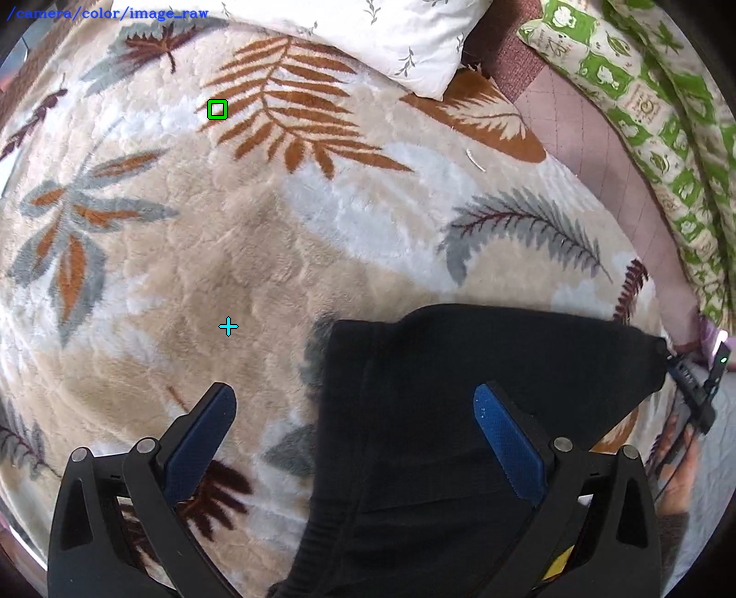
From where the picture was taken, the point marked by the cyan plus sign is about 0.132 meters away.
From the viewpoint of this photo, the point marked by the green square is 0.142 meters away.
